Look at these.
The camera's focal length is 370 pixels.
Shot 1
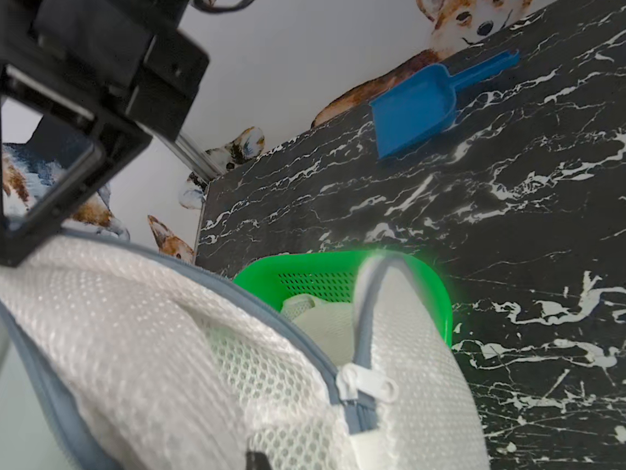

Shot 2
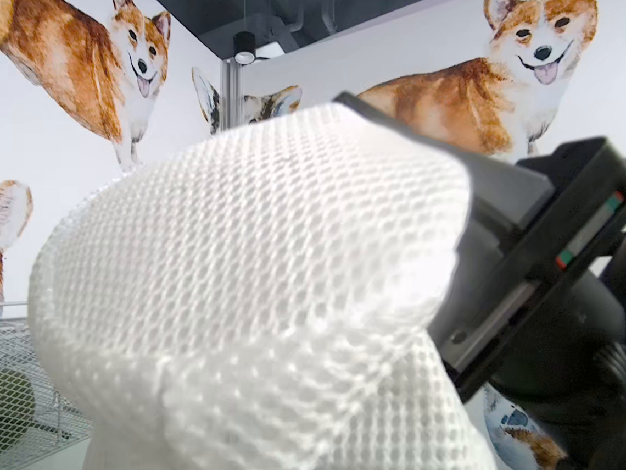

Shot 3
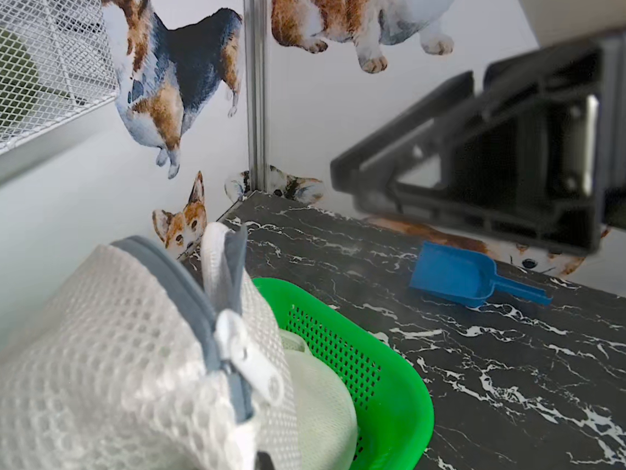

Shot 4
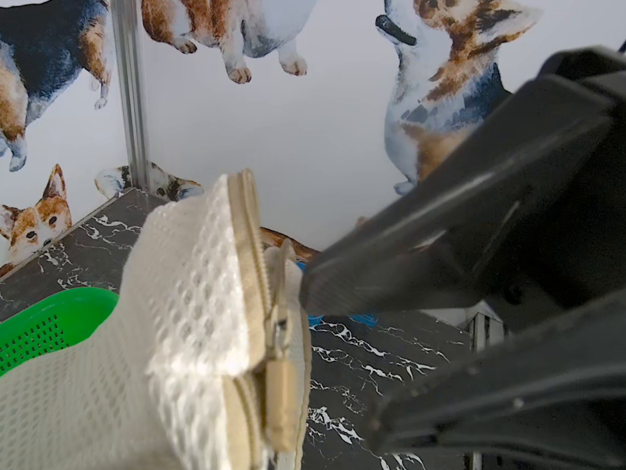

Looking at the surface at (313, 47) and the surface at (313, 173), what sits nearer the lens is the surface at (313, 47).
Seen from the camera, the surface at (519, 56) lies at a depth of 51.7 centimeters.
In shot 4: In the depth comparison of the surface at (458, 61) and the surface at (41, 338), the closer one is the surface at (41, 338).
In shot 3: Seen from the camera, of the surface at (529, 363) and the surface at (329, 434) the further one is the surface at (529, 363).
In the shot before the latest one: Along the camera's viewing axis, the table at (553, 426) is 48.5 centimeters out.
